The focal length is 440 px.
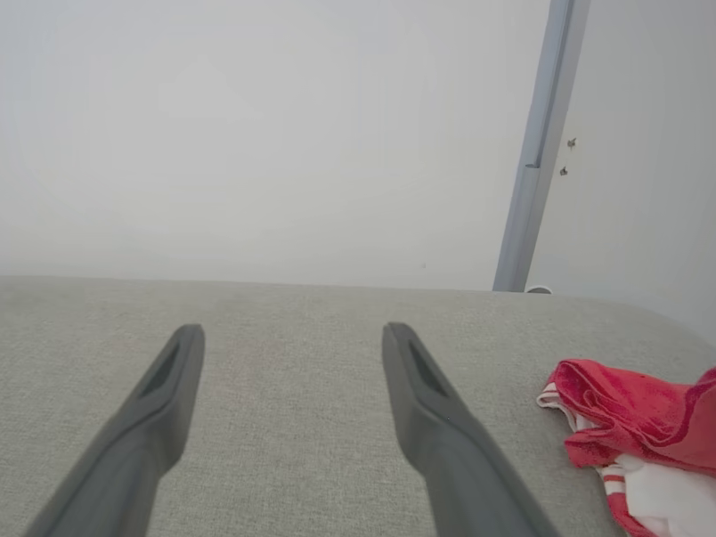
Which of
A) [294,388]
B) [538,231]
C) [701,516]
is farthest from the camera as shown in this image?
[538,231]

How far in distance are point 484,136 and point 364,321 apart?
1.147 feet

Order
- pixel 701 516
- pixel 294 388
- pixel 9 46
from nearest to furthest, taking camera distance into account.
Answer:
pixel 701 516 < pixel 294 388 < pixel 9 46

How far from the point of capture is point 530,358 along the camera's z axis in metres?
0.38

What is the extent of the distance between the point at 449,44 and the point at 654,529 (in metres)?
0.53

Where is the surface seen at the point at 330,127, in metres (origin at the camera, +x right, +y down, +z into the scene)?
(-0.037, -0.192, 0.597)

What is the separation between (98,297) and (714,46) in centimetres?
81.2

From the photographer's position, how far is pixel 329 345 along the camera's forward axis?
0.37 m

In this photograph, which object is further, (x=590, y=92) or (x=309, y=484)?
(x=590, y=92)

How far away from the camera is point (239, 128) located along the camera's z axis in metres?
0.58

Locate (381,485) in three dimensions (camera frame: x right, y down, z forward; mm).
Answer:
(13, 122, 253)

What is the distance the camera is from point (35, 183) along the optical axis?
0.58m

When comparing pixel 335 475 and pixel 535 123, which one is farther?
pixel 535 123

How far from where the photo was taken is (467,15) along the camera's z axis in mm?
556

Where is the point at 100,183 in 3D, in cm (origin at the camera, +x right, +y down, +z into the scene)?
(-37.7, -12.5, 59.1)

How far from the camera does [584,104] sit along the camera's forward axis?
627mm

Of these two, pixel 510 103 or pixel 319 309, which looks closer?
pixel 319 309

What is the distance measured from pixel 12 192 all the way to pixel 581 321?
0.75 m

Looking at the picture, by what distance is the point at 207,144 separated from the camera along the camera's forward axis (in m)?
0.59

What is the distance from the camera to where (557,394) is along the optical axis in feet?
1.04

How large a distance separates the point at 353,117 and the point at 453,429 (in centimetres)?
56.3

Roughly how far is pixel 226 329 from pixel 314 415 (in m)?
0.13

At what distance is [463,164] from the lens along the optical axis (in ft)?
2.08
